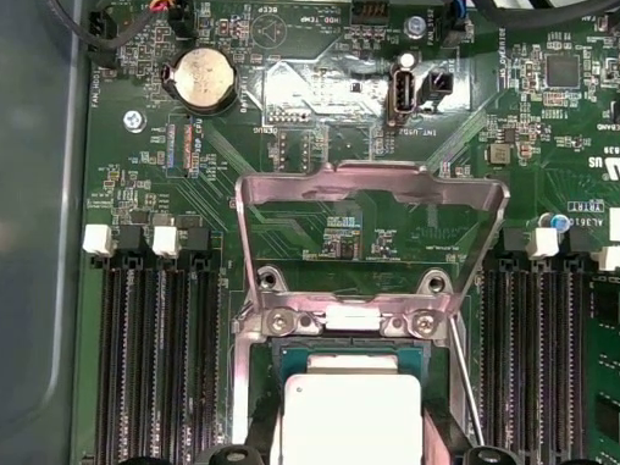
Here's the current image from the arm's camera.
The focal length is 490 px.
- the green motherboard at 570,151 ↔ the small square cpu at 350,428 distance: 11.7 cm
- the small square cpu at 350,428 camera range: 14.9 cm
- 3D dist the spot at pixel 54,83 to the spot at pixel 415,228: 12.3 cm
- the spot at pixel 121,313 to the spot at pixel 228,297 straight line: 3.5 cm
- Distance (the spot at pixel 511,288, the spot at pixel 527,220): 2.4 cm
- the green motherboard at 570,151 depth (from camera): 16.2 cm
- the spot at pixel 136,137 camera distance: 16.4 cm
